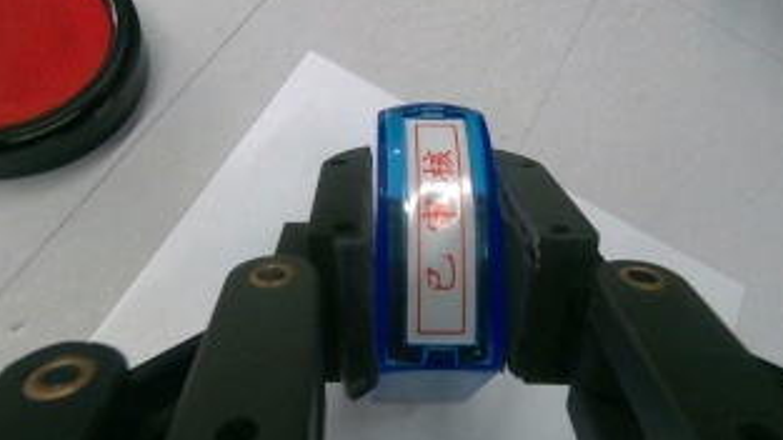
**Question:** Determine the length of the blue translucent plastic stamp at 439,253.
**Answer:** 5.3 centimeters

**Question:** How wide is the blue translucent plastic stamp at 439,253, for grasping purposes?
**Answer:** 2.0 centimeters

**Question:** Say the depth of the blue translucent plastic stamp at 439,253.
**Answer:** 8.0 centimeters

